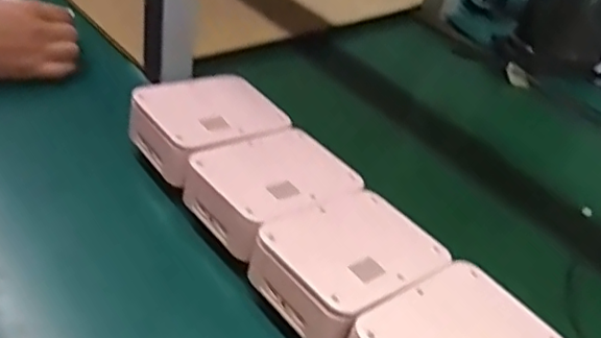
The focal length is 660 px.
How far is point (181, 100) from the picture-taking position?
23.14 inches

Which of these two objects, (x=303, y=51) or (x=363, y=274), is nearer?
(x=363, y=274)

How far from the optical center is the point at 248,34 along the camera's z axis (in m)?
0.976

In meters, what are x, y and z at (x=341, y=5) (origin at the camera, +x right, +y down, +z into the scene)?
(0.059, -0.242, 1.007)

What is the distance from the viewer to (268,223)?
1.603ft

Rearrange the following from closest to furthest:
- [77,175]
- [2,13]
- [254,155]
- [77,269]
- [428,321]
[428,321] < [254,155] < [2,13] < [77,175] < [77,269]

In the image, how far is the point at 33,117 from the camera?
2.409 ft

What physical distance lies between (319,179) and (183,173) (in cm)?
11.6

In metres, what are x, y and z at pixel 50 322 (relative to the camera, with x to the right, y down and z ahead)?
(-0.373, 0.230, 0.947)

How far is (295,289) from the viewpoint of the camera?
46.5 cm

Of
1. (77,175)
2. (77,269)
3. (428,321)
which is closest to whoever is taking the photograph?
(428,321)

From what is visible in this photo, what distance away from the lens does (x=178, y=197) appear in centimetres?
58.4

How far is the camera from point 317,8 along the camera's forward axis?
0.995 m

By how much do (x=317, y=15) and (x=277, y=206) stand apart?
1.866 ft

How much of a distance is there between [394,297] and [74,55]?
472 millimetres

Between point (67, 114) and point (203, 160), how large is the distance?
0.974ft

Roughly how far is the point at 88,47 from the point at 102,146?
0.126m

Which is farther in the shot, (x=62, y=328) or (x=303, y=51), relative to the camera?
(x=62, y=328)

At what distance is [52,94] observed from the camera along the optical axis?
2.409ft

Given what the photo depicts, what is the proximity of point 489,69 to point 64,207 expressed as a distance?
0.572 metres

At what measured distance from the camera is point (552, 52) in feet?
2.853

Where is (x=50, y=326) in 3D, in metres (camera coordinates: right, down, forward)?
(-0.375, 0.235, 0.951)

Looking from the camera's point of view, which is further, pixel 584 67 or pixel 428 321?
pixel 584 67
